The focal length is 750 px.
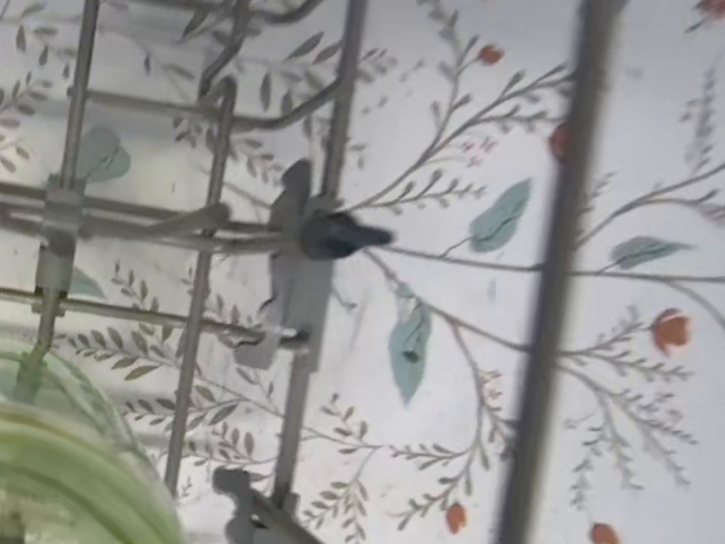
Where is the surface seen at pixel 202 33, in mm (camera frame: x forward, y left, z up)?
(259, 53, 76)

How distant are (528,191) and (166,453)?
0.511 ft

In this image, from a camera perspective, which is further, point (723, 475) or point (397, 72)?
point (723, 475)

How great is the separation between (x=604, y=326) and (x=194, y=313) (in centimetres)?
16.6

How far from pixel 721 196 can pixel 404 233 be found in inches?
4.68

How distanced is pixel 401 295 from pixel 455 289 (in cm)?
2.0

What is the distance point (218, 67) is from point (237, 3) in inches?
0.85

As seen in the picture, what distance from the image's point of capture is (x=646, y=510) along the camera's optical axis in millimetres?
328

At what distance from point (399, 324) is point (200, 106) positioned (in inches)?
3.97

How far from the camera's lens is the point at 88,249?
0.24m

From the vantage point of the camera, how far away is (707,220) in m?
0.34

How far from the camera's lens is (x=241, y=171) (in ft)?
0.87

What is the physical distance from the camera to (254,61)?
268 millimetres

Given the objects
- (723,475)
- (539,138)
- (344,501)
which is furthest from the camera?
(723,475)

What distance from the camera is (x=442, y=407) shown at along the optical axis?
0.30 meters

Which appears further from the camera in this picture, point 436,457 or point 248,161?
point 436,457

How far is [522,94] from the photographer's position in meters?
0.31

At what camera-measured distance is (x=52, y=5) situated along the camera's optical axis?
0.776ft

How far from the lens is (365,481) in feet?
0.93

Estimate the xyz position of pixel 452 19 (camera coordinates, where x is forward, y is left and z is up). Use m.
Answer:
(0.299, -0.026, 0.081)

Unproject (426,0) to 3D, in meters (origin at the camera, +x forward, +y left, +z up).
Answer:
(0.295, -0.018, 0.087)

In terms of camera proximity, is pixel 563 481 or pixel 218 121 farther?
pixel 563 481

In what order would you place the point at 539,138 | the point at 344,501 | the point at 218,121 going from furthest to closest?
the point at 539,138
the point at 344,501
the point at 218,121
